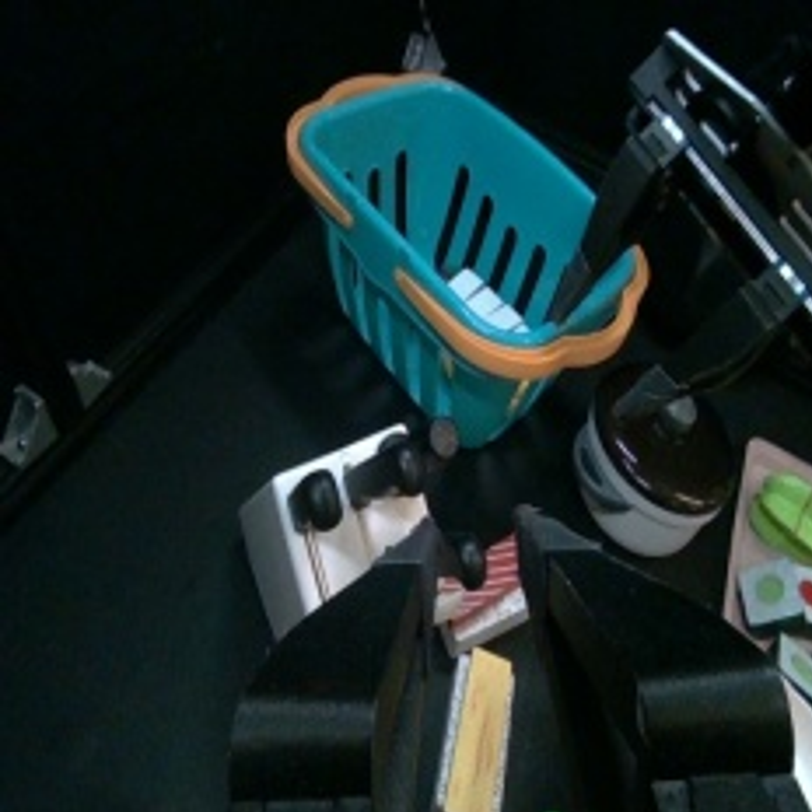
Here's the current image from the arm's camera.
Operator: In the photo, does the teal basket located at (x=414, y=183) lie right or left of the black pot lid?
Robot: Left
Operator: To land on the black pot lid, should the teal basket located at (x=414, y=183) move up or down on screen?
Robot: Down
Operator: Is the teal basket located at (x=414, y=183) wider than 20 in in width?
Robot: No
